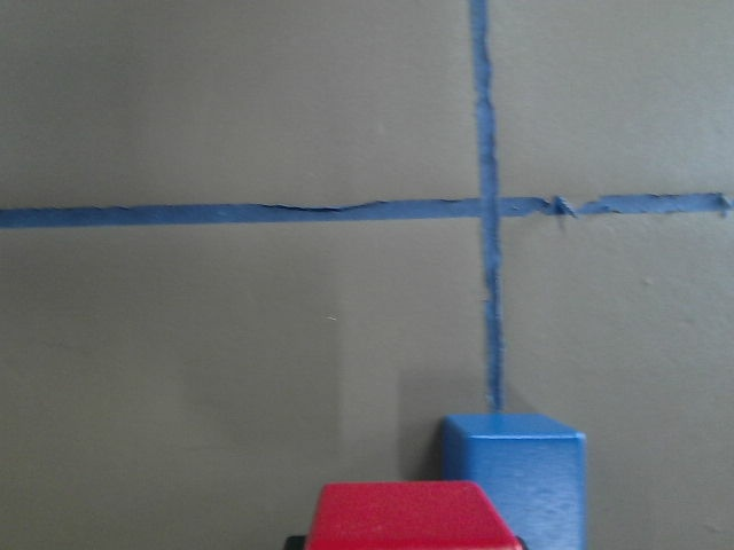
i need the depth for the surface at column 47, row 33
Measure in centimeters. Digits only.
27.2

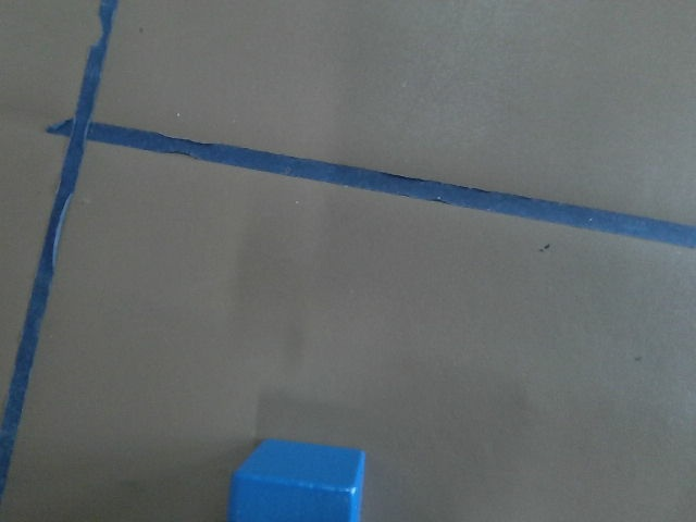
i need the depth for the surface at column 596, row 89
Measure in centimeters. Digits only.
24.0

